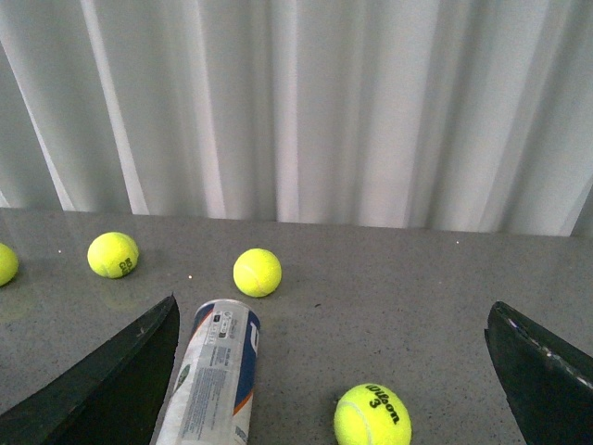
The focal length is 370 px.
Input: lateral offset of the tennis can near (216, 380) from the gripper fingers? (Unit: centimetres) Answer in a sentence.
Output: Lining my fingers up with the tennis can near (216, 380) takes a sideways move of 8.1 cm left.
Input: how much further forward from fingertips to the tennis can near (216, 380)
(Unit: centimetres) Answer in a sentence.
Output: The remaining forward travel before the fingers are even with the tennis can near (216, 380) is 14.2 cm.
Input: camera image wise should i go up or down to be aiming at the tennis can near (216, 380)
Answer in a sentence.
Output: To point straight at the tennis can near (216, 380), the robot's hand shifts in its camera picture down.
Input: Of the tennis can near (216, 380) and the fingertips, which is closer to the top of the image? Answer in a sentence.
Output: The fingertips are nearer the top of the image than the tennis can near (216, 380).
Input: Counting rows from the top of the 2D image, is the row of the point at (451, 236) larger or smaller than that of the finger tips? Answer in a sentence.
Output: The row number is smaller for the point at (451, 236).
